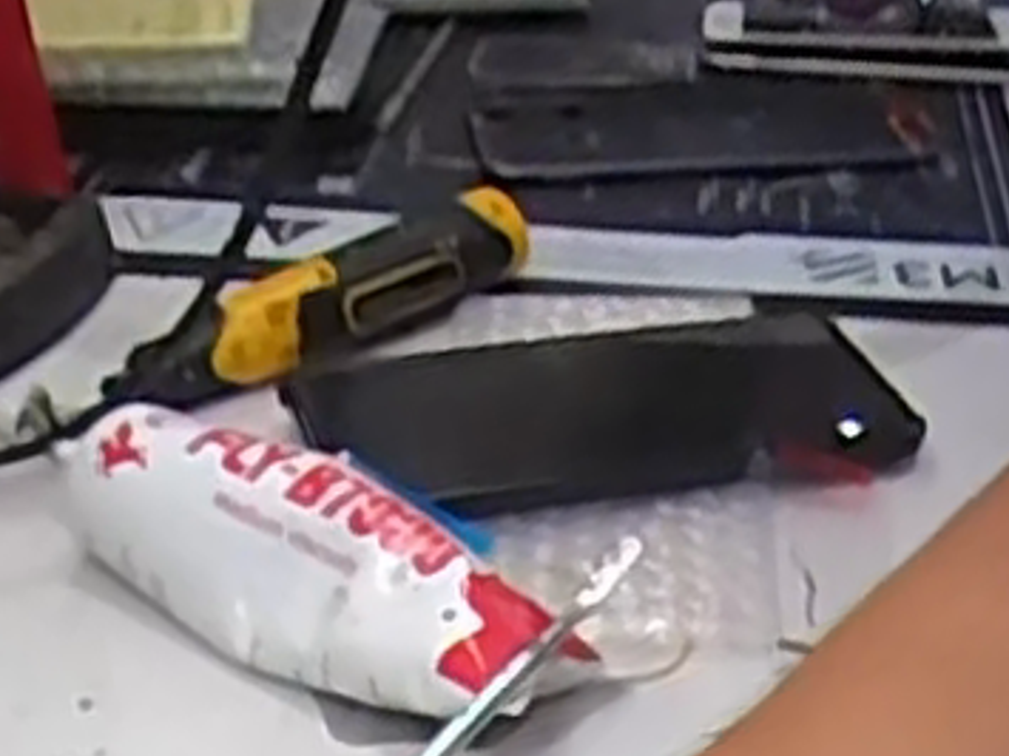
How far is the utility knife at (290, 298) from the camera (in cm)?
53.5
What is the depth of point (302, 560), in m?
0.402
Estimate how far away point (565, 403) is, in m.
0.498
